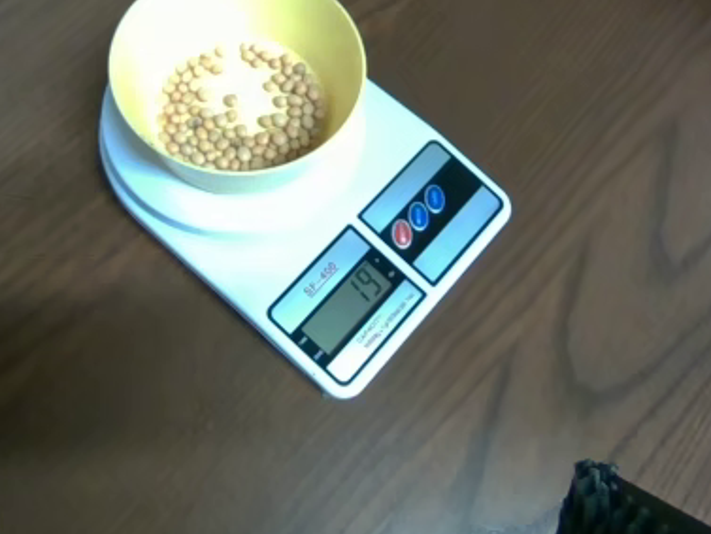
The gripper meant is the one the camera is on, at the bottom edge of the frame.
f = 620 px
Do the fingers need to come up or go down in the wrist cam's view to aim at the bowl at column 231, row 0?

up

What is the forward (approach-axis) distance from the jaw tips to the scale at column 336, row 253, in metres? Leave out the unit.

0.226

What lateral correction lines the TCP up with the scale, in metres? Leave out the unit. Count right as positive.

0.030

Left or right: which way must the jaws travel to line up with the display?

right

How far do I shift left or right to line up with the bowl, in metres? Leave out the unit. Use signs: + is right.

-0.025

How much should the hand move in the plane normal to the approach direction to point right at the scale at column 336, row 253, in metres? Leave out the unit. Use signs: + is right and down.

(0.030, 0.051)

